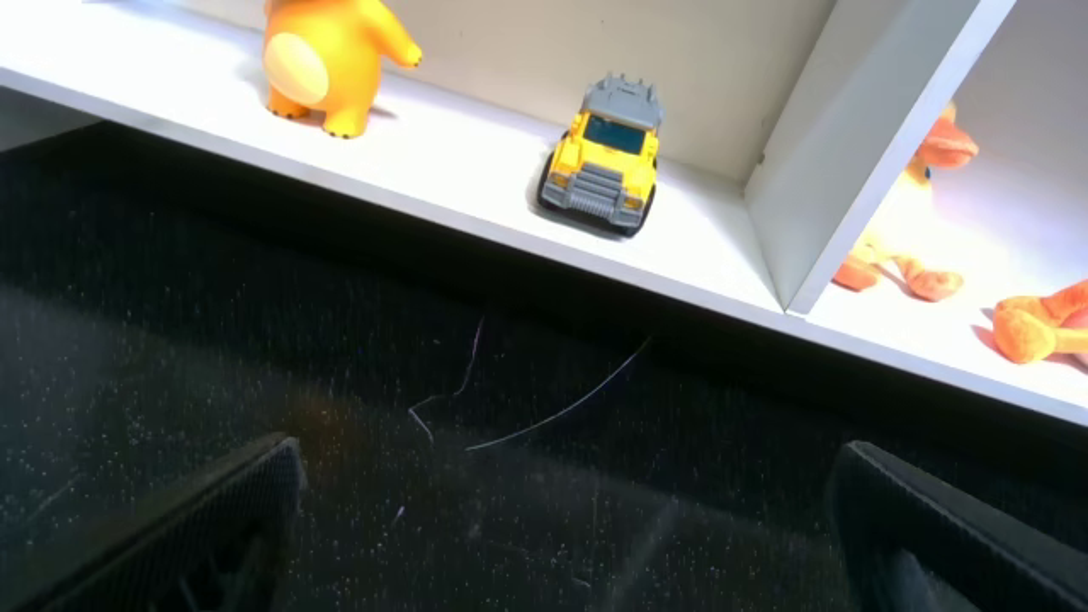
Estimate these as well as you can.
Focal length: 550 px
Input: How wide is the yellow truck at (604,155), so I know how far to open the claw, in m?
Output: 0.053
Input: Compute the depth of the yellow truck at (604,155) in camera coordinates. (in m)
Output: 0.293
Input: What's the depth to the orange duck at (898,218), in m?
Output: 0.336
